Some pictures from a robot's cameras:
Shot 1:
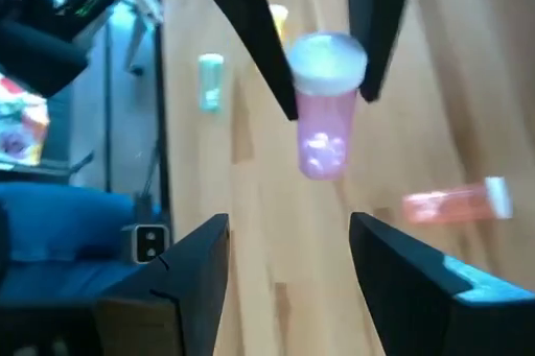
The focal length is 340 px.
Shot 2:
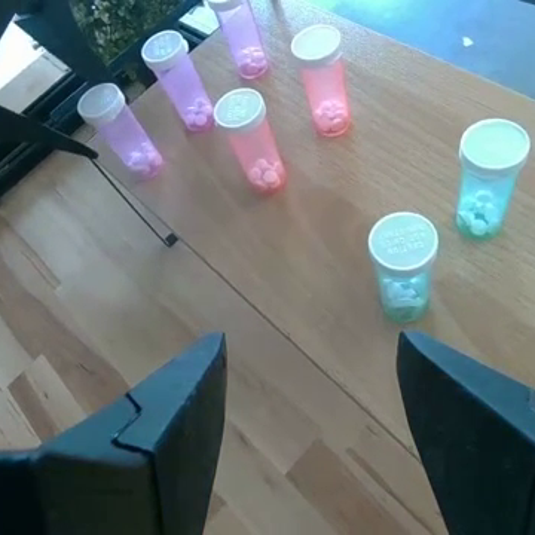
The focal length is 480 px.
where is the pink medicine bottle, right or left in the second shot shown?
Left.

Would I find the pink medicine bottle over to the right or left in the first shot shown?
Right.

